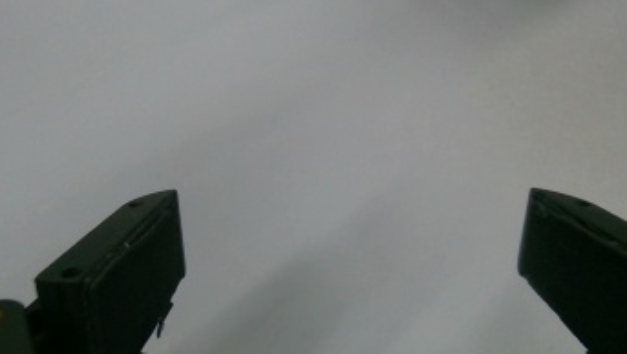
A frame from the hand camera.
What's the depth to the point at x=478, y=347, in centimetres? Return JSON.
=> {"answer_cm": 13.9}
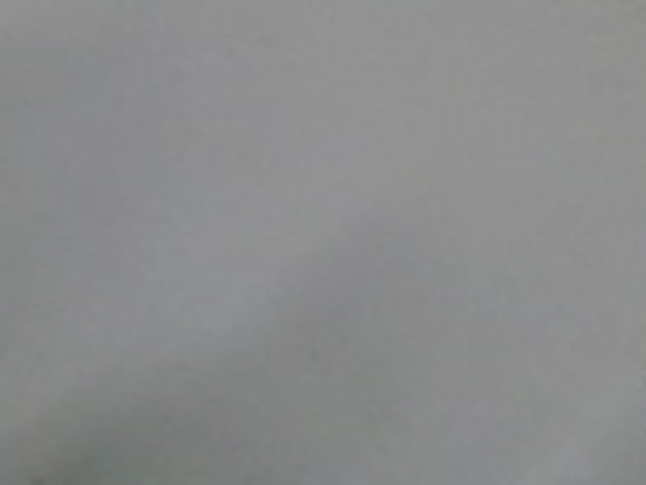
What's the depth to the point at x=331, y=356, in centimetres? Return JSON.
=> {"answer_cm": 15.2}
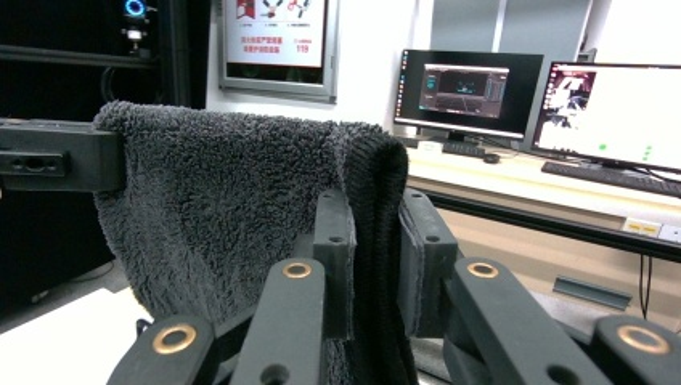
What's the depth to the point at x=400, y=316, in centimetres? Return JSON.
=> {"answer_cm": 9.2}
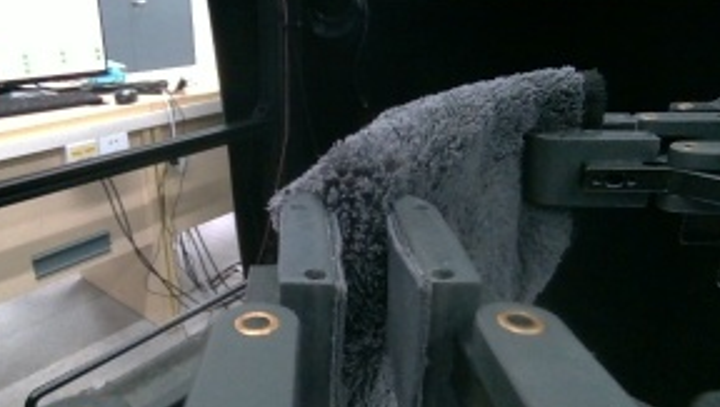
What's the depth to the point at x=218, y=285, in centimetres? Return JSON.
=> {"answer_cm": 191.1}
